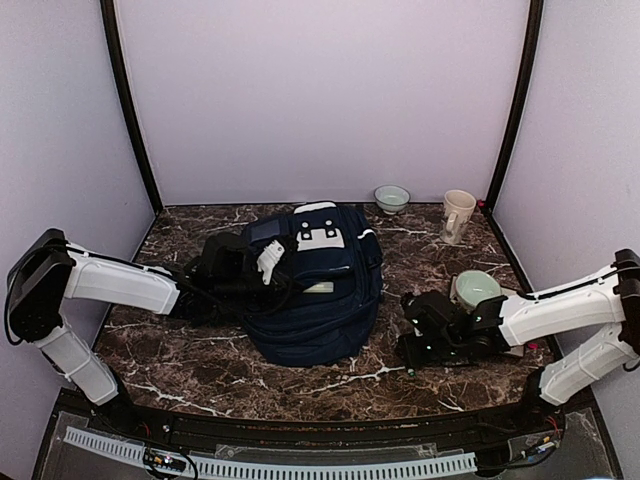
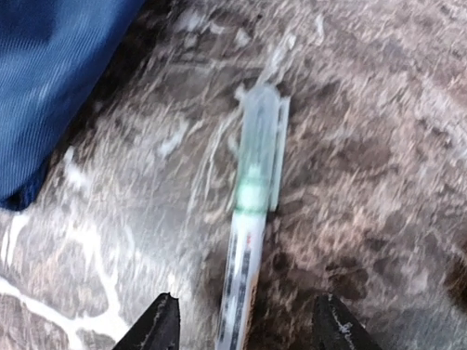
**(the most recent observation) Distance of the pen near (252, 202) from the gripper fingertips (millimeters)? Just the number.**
36

